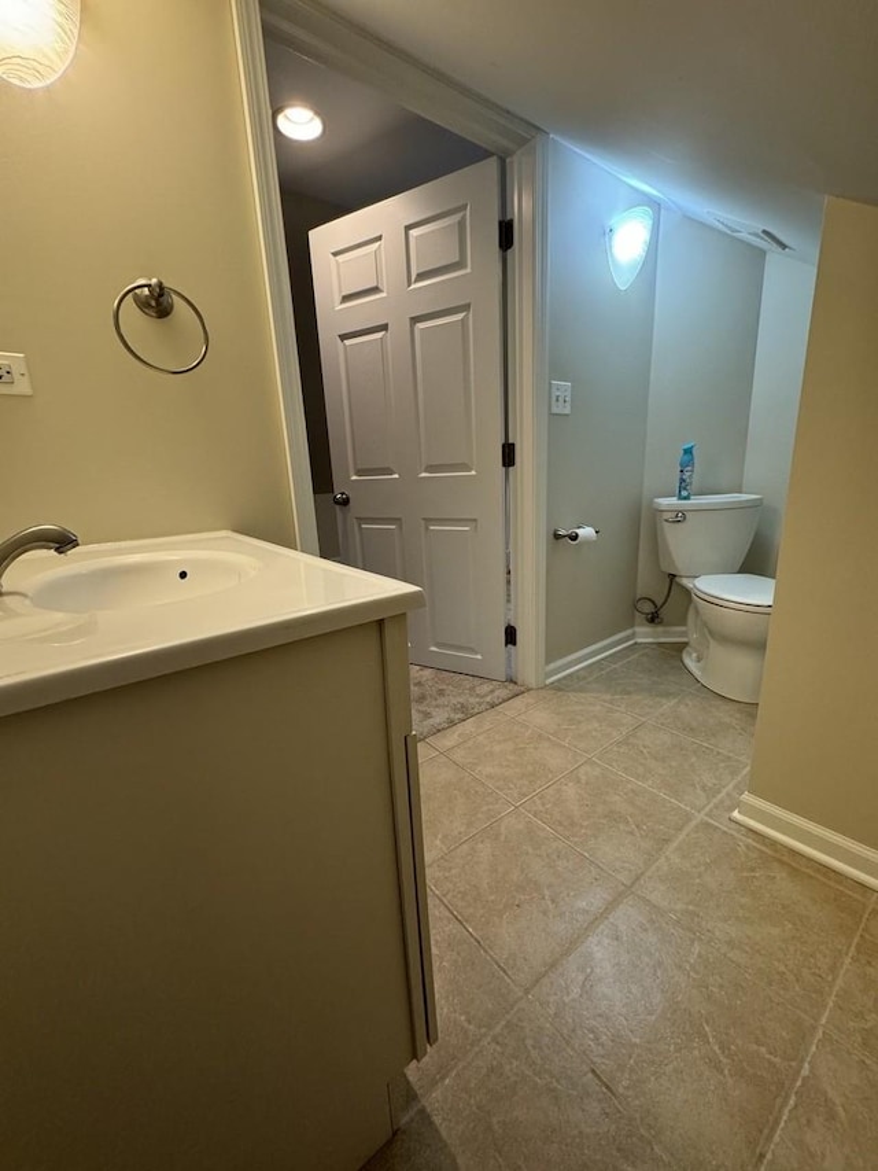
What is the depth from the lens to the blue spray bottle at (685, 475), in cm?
222.1
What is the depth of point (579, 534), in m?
1.951
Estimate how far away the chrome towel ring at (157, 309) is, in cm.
98.7
